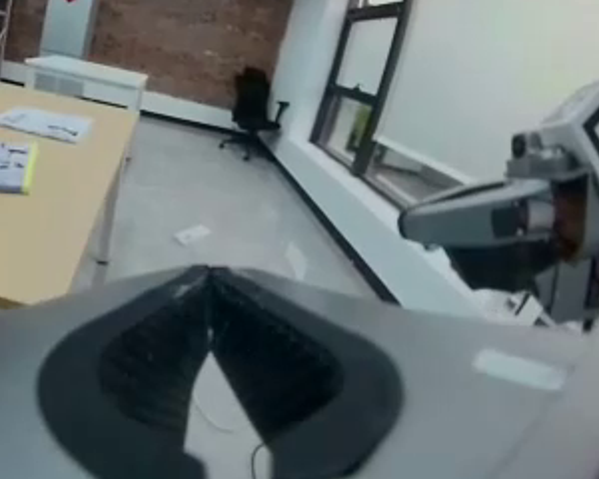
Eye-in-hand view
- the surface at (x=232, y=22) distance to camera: 3.10 meters
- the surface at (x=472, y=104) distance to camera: 1.73 meters
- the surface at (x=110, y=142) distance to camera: 0.67 meters
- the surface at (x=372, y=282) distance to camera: 2.08 meters
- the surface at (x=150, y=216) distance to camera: 1.72 meters
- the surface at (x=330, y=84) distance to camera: 2.98 meters
